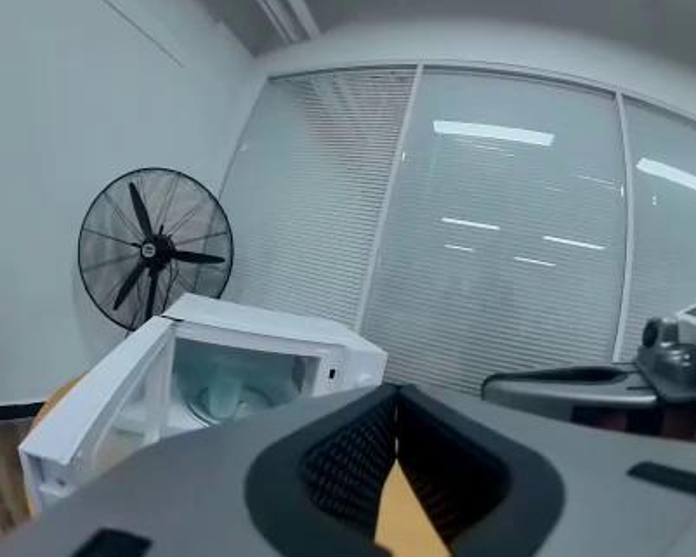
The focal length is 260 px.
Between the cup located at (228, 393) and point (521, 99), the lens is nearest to the cup located at (228, 393).
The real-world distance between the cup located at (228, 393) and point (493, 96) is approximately 159 cm.
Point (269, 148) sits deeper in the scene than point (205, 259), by 23 cm.
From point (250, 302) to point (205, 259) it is 32 cm.
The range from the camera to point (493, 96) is 99 cm.
